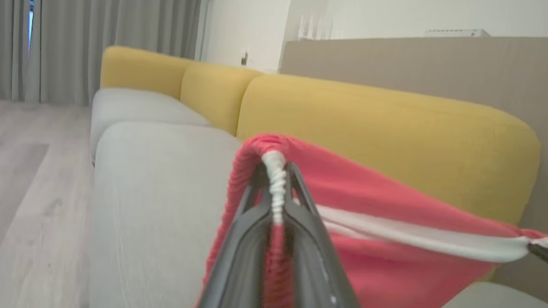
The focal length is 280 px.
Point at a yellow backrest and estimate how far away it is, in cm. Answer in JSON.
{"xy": [452, 146], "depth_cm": 57.9}
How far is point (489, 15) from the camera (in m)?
1.016
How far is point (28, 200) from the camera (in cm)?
104.6
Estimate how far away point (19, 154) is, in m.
1.412
